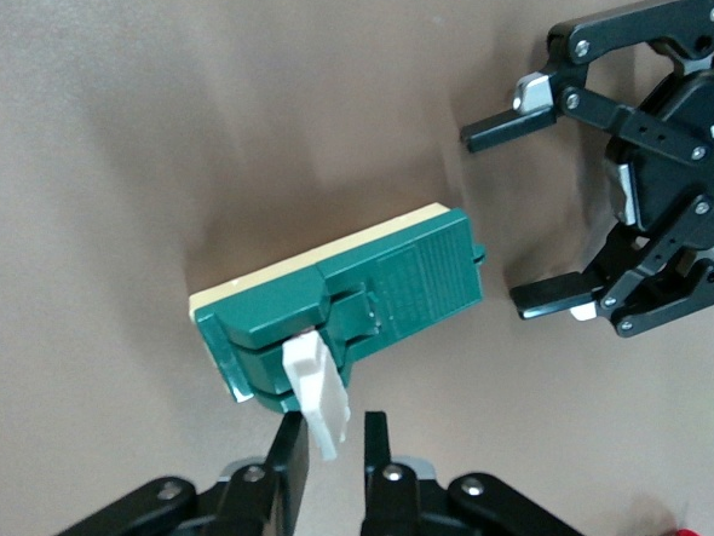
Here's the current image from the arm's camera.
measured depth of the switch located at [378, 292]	19.1cm.
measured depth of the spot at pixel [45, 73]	15.8cm.
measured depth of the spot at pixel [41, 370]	18.8cm.
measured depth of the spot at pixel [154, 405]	20.7cm.
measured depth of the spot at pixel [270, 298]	17.8cm.
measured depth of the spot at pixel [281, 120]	18.5cm.
